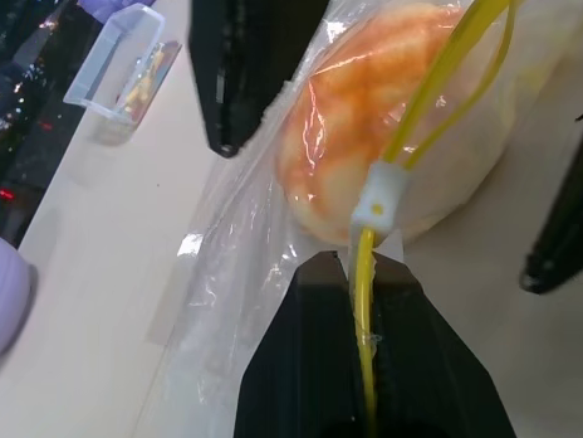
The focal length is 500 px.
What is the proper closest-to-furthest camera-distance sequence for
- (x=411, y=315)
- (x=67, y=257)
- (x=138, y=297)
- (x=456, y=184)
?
(x=411, y=315), (x=456, y=184), (x=138, y=297), (x=67, y=257)

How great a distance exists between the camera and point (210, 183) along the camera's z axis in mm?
287

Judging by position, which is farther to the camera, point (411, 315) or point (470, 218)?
point (470, 218)

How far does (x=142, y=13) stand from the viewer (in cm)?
43.5

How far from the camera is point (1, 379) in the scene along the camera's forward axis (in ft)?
1.415

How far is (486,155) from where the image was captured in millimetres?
147

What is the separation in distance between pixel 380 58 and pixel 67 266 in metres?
0.363

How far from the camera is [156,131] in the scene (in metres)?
0.409

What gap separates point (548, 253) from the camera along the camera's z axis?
0.228 ft

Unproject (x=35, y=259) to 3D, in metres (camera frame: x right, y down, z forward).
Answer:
(-0.261, 0.042, 0.505)

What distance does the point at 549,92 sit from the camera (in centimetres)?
15.5

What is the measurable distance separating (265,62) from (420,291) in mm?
40

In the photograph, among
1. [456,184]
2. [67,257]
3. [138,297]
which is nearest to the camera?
[456,184]

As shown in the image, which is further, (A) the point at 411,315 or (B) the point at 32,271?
(B) the point at 32,271

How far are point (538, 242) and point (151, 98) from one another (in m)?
0.423

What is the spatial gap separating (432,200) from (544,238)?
0.071m

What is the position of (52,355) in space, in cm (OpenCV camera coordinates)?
(-18.0, 10.3, 37.1)

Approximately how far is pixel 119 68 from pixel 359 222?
48.1 cm

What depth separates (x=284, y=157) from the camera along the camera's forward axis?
16.7 centimetres

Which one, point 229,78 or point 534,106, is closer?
point 229,78

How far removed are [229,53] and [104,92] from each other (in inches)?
19.21

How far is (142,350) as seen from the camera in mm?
273

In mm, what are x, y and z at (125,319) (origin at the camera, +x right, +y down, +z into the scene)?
(-102, 62, 303)
